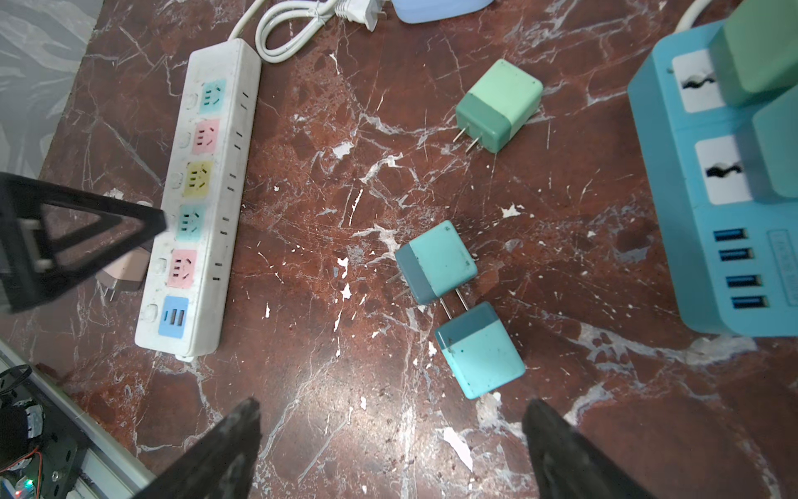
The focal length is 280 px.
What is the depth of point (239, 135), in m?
0.29
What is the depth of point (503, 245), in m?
0.20
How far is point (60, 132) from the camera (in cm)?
45.6
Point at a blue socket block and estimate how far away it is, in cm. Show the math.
Pixel: (475, 342)
Endpoints: (450, 366), (508, 335)
Size in the image = √((508 - 450)² + (366 - 335)²) = 66 px
True size ≈ 4.0 cm
Distance = focal length · true size / size in the image = 280 · 4.0 / 66 = 17.0 cm
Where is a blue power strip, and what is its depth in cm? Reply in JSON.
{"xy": [713, 229], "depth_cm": 14.4}
